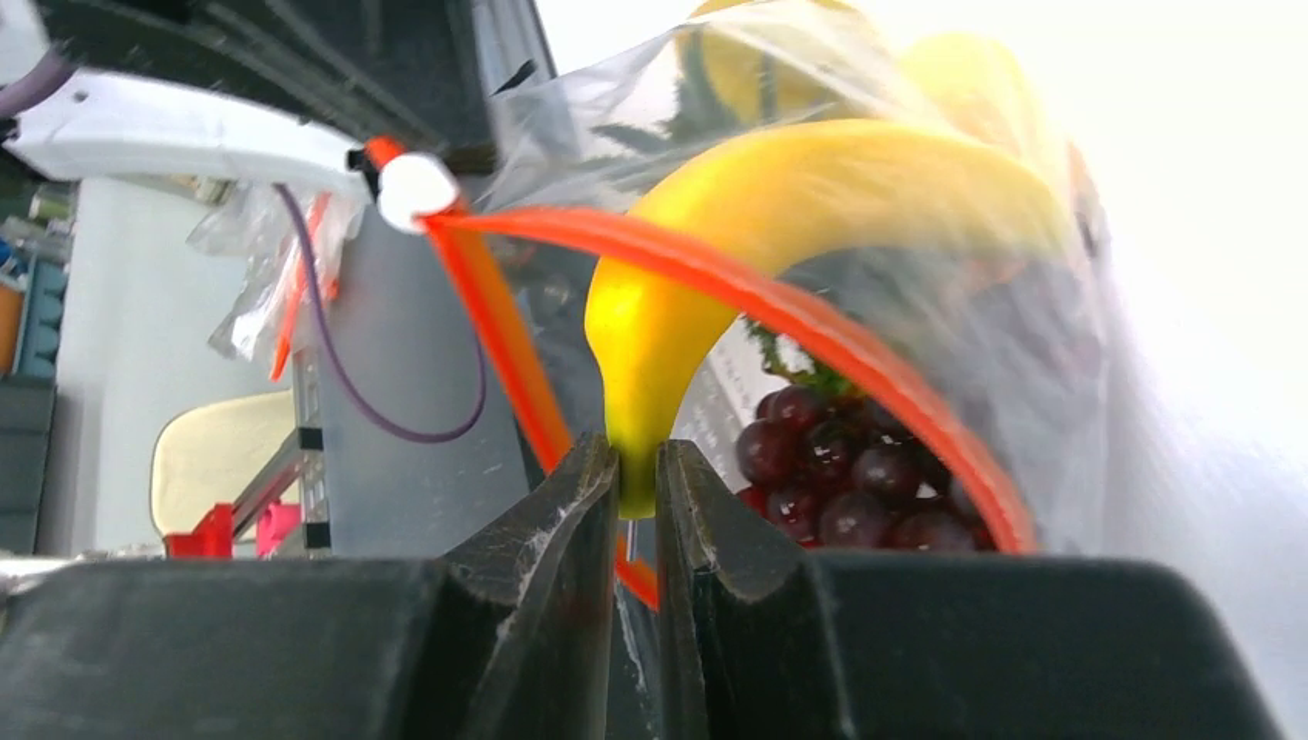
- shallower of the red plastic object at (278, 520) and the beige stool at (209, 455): red plastic object
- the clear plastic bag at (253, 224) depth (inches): 32.5
